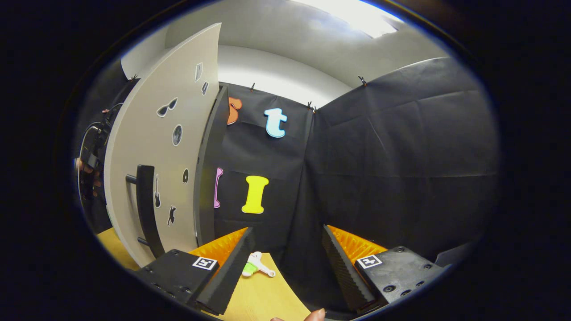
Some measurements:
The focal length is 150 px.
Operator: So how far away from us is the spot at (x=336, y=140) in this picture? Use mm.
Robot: It's 963 mm away.
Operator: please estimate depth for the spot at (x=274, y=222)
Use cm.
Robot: The spot at (x=274, y=222) sits about 107.8 cm away.
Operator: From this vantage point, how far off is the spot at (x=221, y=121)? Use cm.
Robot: Its depth is about 56.5 cm.
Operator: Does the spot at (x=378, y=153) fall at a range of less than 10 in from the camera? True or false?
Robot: false
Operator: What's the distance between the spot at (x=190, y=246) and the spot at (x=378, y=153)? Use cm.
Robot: Roughly 91.6 cm in a straight line.
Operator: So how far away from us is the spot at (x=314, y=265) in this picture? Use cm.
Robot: 82.5 cm from the camera.
